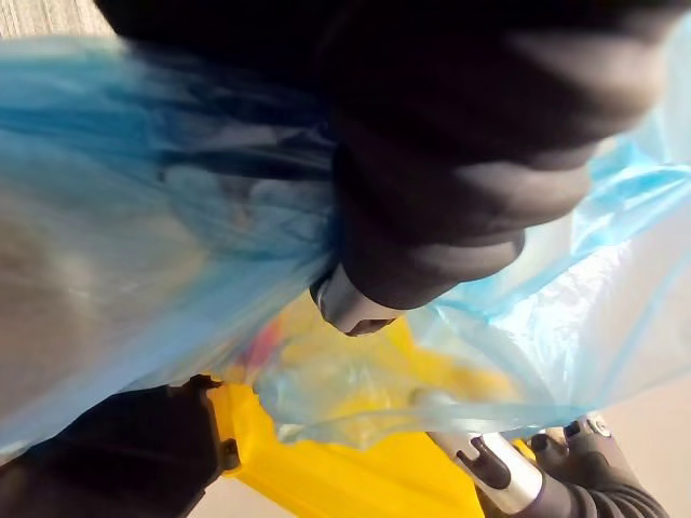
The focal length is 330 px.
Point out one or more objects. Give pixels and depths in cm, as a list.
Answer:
- bag (131, 216): 13.3 cm

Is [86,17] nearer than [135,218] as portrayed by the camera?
No

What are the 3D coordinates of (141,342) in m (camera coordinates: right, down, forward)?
(-0.091, 0.032, 0.140)

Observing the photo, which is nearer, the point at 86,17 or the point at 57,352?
the point at 57,352

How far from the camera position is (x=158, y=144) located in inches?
4.93

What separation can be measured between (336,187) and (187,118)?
6.4 centimetres

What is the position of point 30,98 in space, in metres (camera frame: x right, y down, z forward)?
(-0.113, -0.059, 0.112)

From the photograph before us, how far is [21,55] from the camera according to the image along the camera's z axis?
0.094m

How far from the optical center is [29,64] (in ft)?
0.319

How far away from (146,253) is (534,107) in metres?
0.143

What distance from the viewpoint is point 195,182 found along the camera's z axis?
131 mm

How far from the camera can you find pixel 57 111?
0.116m

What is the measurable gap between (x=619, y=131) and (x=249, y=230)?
12.2 cm

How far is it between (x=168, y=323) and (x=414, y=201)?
0.118 m

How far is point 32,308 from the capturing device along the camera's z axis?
0.128 meters

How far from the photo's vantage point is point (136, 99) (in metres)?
0.117

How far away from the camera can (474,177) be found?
7.4cm
